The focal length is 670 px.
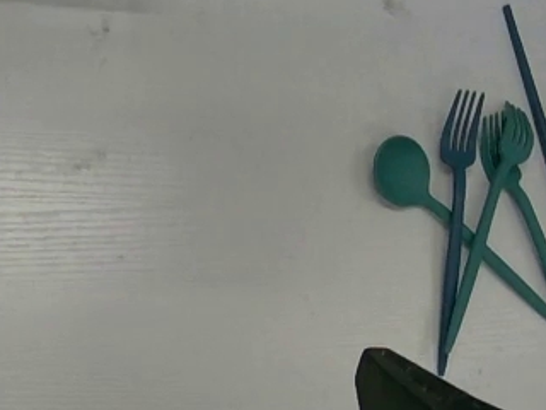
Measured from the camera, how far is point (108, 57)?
415 mm

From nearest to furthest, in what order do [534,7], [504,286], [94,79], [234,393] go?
1. [234,393]
2. [94,79]
3. [504,286]
4. [534,7]

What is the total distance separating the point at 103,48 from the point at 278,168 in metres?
0.13

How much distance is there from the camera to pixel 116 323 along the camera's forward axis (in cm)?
37.0

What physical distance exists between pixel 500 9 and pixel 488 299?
20.3 cm

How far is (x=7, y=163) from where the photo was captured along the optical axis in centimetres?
38.0

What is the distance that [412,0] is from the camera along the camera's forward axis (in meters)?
0.48

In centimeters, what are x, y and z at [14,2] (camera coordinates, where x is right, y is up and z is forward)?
(-15.9, 12.5, 41.0)

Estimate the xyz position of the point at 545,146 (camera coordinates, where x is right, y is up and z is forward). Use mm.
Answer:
(178, 37, 470)

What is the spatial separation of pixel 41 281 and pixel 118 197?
0.07 meters

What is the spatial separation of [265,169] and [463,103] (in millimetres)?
143

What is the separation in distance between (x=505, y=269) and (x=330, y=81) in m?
0.16

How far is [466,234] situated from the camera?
436 mm

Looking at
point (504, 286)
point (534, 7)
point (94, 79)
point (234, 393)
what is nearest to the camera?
point (234, 393)

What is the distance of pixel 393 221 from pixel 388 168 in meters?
0.03

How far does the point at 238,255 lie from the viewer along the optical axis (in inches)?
15.72

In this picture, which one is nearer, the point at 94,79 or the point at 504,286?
the point at 94,79

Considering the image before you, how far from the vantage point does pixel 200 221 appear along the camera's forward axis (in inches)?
15.72

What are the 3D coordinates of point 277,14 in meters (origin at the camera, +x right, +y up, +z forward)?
(0.001, 0.122, 0.452)

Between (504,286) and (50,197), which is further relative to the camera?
(504,286)

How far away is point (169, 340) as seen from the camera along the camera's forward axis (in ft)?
1.23

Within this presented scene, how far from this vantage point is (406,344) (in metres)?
0.41

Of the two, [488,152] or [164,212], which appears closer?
[164,212]
